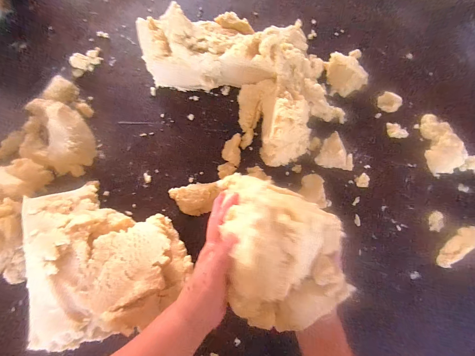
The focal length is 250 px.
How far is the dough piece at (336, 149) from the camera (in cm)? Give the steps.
Endpoints: (314, 159), (352, 159)
Real size ≈ 7.3 cm
Size in pixels = 352 - 314 = 38 px
Depth = focal length × real size / size in pixels = 250 × 7.3 / 38 = 48.0 cm
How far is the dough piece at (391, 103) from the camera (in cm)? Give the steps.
Endpoints: (376, 101), (402, 101)
Real size ≈ 5.1 cm
Size in pixels = 402 - 376 = 26 px
Depth = focal length × real size / size in pixels = 250 × 5.1 / 26 = 49.0 cm
